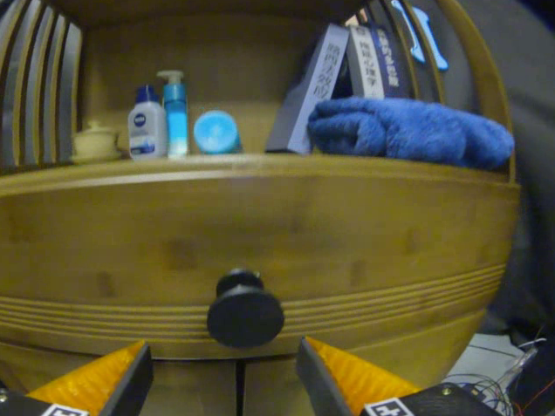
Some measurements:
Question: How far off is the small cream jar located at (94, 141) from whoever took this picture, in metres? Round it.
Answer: 0.34 metres.

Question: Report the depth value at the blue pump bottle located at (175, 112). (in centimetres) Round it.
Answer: 40 centimetres.

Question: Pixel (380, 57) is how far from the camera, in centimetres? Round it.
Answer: 33 centimetres.

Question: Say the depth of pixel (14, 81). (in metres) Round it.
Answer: 0.22 metres.

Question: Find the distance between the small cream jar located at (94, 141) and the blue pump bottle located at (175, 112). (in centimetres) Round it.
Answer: 13 centimetres.

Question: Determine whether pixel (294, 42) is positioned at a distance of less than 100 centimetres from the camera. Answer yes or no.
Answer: Yes.

